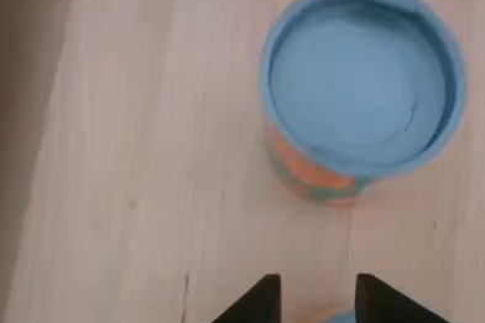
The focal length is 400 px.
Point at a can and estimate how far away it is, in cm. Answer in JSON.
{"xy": [363, 71], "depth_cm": 13.1}
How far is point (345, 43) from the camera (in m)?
0.131
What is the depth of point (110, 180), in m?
0.174
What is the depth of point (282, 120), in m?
0.125
